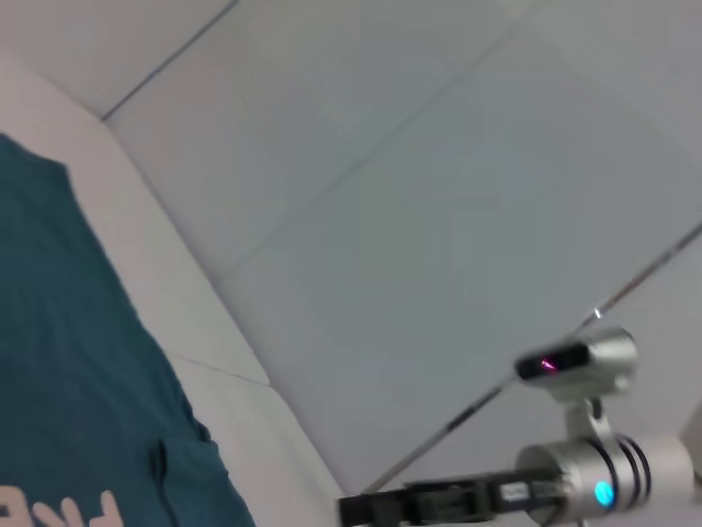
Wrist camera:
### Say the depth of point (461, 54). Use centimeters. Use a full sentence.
Relative to the camera, point (461, 54) sits at a depth of 99.6 cm.

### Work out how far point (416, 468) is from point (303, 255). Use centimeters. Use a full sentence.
As the crow flies, point (416, 468) to point (303, 255) is 34.4 cm.

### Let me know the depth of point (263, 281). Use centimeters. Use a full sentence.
Along the camera's viewing axis, point (263, 281) is 101.2 cm out.

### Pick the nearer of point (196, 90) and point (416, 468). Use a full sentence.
Depth-wise, of point (196, 90) and point (416, 468), the nearer is point (416, 468).

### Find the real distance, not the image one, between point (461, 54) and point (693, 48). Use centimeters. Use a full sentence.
The 3D distance between point (461, 54) and point (693, 48) comes to 30.9 cm.

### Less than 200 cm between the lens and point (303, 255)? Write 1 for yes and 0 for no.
1

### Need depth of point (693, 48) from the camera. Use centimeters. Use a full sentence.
Point (693, 48) has a depth from the camera of 89.5 cm.

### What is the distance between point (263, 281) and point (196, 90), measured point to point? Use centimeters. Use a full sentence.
The vector from point (263, 281) to point (196, 90) has a length of 36.0 cm.

